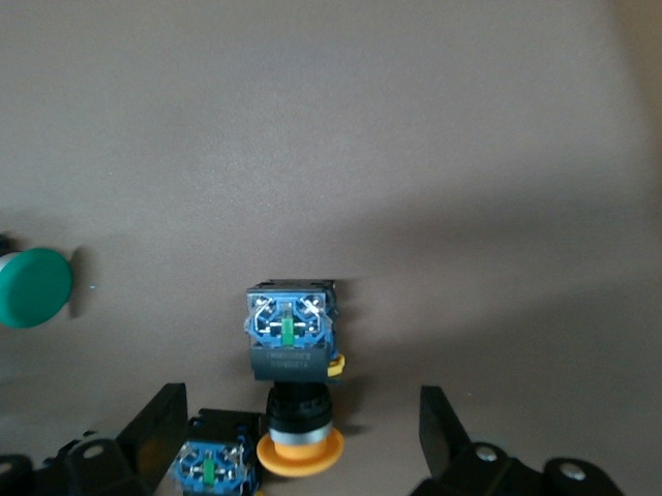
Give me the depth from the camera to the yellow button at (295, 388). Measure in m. about 0.165 m
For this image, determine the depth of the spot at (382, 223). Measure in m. about 0.181 m
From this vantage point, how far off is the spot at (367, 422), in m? about 0.193 m
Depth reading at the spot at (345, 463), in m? about 0.198 m
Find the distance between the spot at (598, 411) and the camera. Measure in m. about 0.176 m
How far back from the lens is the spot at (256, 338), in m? about 0.162 m
